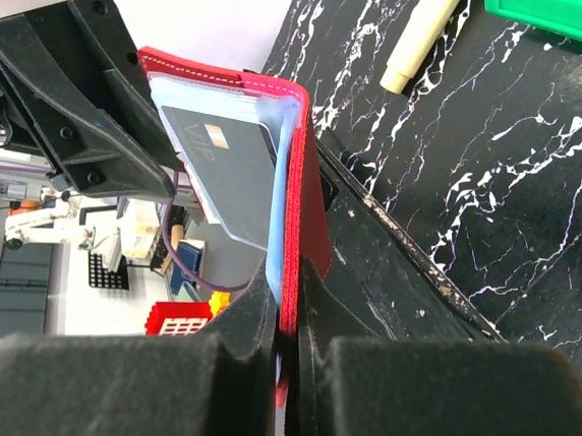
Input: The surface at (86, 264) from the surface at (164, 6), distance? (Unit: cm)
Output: The distance is about 262.2 centimetres.
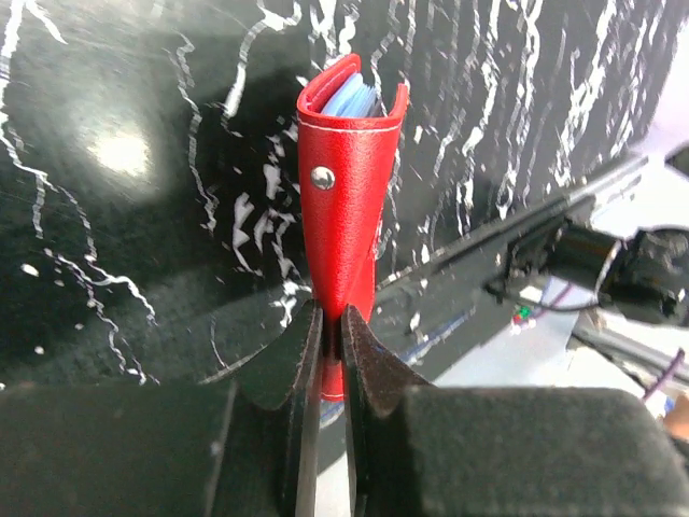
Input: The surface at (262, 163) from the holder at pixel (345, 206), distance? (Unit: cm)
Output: The distance is about 7.4 centimetres.
